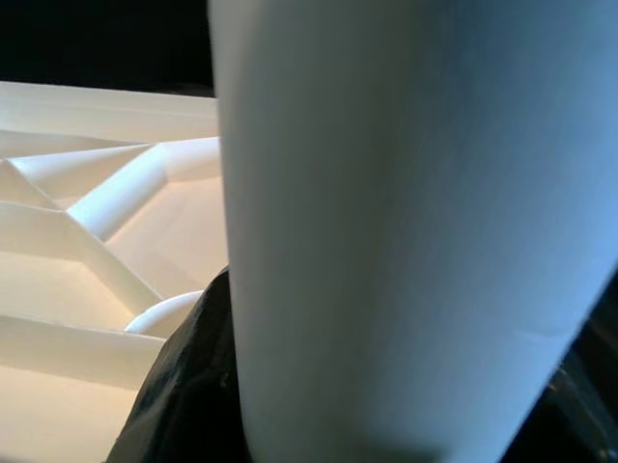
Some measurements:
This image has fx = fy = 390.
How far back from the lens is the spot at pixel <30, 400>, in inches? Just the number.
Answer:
5
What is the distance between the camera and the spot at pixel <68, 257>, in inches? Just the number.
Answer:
8
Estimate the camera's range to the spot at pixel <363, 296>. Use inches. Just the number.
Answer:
2
